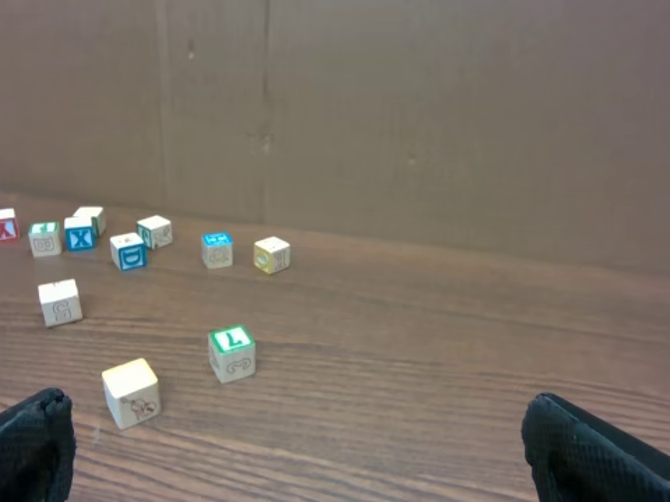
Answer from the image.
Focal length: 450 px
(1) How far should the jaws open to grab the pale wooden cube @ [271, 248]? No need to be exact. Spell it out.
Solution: Forty millimetres.
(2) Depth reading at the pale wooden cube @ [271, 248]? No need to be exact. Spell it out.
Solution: Five hundred ten millimetres.
